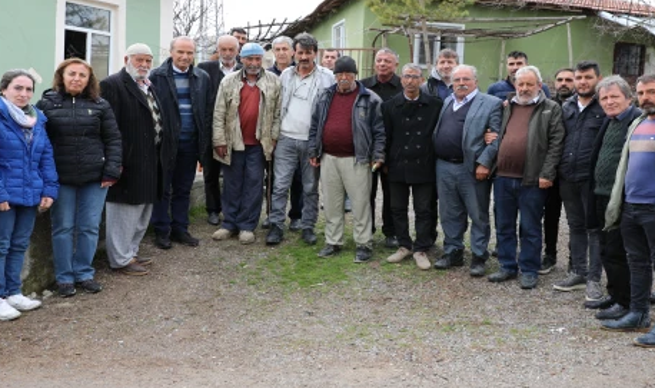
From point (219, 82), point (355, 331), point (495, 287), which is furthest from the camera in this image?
point (219, 82)

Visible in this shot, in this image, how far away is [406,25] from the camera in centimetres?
1832

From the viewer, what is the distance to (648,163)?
531cm

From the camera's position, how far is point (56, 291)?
656 centimetres

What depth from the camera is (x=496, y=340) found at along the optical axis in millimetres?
5431

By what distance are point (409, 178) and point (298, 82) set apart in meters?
1.57

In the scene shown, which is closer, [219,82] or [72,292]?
[72,292]

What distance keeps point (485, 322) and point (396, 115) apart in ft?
7.62

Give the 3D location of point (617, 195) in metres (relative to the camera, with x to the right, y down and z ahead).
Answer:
(2.16, 0.01, 5.53)

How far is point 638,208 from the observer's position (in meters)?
5.33

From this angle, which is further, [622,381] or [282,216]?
[282,216]

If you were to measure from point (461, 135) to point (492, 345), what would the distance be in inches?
89.2

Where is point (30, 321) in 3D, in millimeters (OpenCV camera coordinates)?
(-2292, 983, 5871)

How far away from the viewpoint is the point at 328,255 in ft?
24.6

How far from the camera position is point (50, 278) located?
21.7 ft

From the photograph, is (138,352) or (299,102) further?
(299,102)

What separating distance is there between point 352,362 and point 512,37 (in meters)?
16.5

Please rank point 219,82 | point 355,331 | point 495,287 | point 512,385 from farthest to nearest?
point 219,82 > point 495,287 > point 355,331 > point 512,385

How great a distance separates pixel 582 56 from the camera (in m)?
21.6

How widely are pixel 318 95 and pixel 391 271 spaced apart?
1.93 meters

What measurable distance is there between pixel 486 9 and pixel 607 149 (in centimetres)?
1575

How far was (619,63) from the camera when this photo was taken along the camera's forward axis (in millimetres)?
22235

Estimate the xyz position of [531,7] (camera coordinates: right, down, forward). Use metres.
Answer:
(5.77, -5.27, 21.01)
